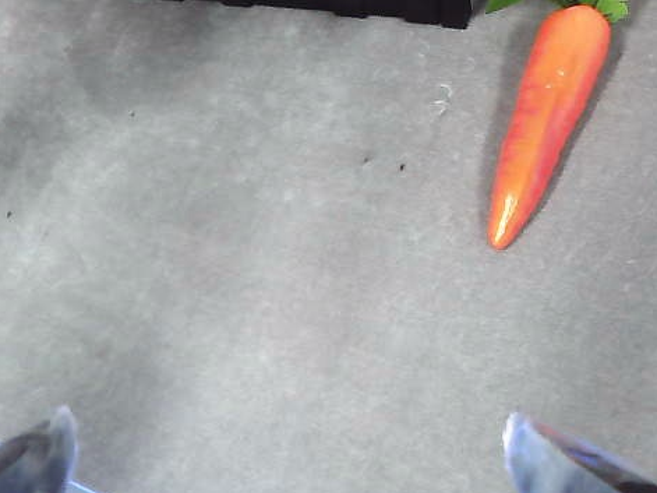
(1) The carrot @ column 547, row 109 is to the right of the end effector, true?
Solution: yep
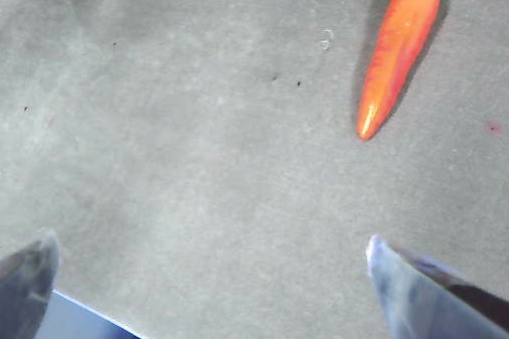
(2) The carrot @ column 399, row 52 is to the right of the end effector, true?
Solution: yep
